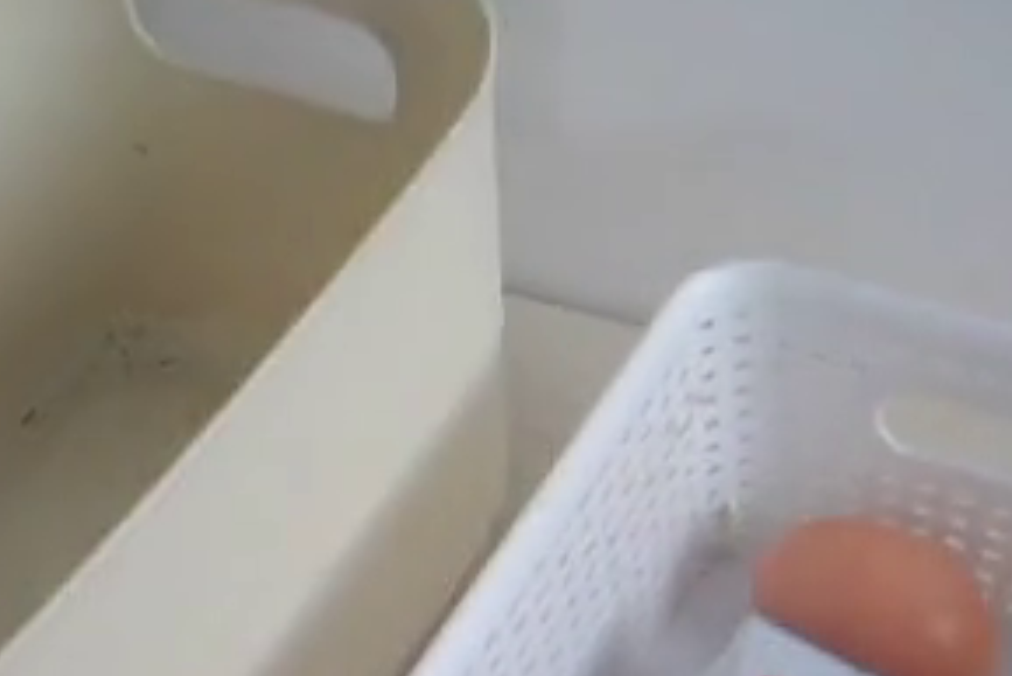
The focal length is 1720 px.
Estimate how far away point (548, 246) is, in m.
0.494
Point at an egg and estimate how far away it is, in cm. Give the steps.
Position in the image: (891, 600)
Opposite edges: (778, 544), (997, 654)
Apparent size = √((997 - 778)² + (654 - 544)²) = 245 px
Actual size ≈ 5.5 cm
Distance from the camera = focal length · actual size / apparent size = 1720 · 5.5 / 245 = 38.6 cm
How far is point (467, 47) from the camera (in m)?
0.364
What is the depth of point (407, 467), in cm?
37.8
